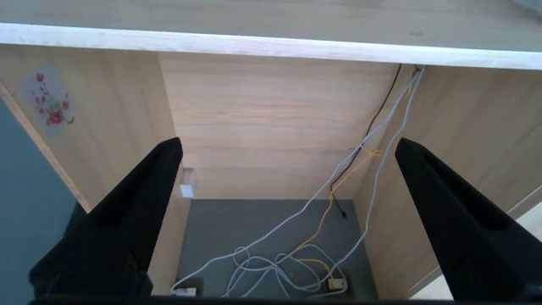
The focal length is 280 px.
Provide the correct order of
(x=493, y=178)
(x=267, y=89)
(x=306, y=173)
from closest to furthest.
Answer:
(x=493, y=178)
(x=267, y=89)
(x=306, y=173)

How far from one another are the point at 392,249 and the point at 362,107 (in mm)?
488

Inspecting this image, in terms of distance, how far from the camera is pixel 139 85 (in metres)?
0.634

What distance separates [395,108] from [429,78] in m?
0.163

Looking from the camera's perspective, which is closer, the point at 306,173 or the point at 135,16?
the point at 135,16

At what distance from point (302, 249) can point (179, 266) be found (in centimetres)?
47.3

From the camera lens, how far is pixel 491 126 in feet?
1.964

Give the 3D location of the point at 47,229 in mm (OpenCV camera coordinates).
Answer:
(-818, 254, 1027)

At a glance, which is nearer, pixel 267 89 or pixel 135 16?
pixel 135 16

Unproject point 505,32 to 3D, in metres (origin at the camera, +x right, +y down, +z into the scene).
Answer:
(0.240, -0.131, 0.300)

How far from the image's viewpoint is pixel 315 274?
107.3cm

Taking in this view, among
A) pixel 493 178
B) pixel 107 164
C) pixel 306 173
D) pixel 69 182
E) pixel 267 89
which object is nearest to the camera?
pixel 69 182

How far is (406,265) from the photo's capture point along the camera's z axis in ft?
2.918

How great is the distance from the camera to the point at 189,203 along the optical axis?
120.0 cm

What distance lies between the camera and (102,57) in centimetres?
47.7

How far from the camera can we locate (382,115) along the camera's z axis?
956 millimetres

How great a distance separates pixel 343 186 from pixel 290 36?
104.5 centimetres

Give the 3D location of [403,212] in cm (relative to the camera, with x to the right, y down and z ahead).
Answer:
(40.8, 17.0, 90.5)

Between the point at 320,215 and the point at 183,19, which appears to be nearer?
the point at 183,19

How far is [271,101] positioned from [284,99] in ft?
0.139

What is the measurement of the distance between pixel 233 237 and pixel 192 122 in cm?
49.4

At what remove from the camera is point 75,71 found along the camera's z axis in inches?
15.56

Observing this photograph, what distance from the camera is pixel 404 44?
24.8cm
